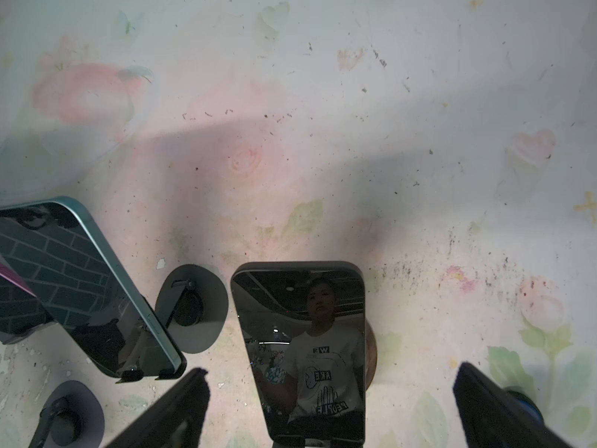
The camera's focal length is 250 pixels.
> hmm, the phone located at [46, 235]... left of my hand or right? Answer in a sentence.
The phone located at [46, 235] is positioned to the gripper's left.
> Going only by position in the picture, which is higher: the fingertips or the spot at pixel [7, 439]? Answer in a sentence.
The fingertips are higher in the picture.
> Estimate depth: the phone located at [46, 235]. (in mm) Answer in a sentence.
The z-distance from the camera to the phone located at [46, 235] is 155mm.
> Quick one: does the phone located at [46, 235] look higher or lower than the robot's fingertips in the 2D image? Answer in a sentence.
In the 2D image, the phone located at [46, 235] appears higher than the robot's fingertips.
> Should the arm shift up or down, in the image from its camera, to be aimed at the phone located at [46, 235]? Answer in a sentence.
As shown by the wrist cam, the gripper reaches the phone located at [46, 235] in aim by moving up.
